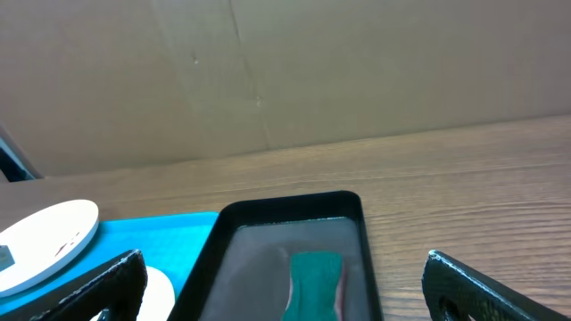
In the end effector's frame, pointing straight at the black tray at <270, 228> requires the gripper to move down.
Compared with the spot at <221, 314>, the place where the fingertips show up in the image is higher.
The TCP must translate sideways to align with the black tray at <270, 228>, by 1.9 centimeters left.
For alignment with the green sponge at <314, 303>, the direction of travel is right.
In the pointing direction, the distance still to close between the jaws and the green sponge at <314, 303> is 10.5 centimeters.
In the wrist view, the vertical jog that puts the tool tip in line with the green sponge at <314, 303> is 14.7 centimeters down.
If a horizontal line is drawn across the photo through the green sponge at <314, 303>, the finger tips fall above it.
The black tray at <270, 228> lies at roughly 40.1 centimeters from the camera.
